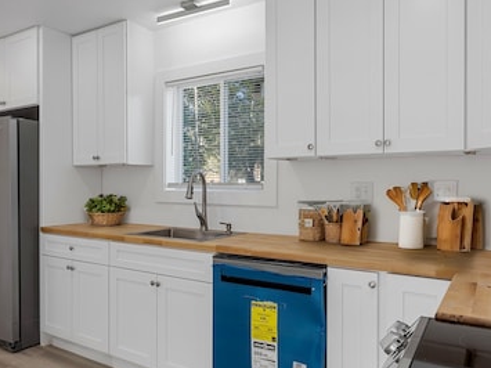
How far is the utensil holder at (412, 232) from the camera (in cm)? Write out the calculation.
Edge pixels: (411, 210), (410, 249)
Real size across the view ≈ 20.0 cm
Apparent size = √((411 - 410)² + (249 - 210)²) = 39 px
Focal length ≈ 440 px
Distance = focal length · real size / apparent size = 440 · 20.0 / 39 = 225.6 cm
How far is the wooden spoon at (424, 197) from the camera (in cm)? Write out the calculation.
Edge pixels: (426, 181), (421, 210)
Real size across the view ≈ 15.4 cm
Apparent size = √((426 - 421)² + (210 - 181)²) = 29 px
Distance = focal length · real size / apparent size = 440 · 15.4 / 29 = 233.7 cm
